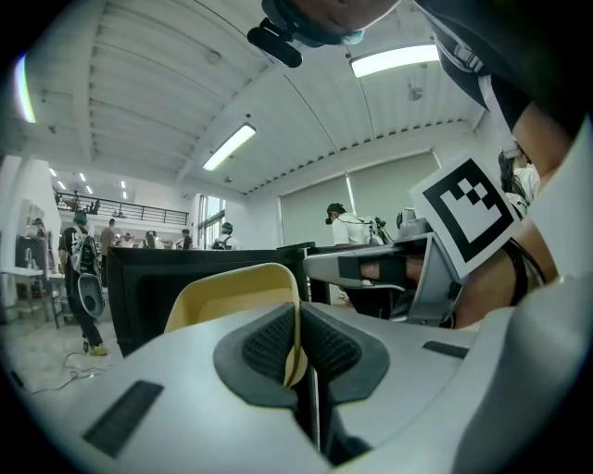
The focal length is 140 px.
range point (321, 240) to the container at (231, 292) (metres):
3.08
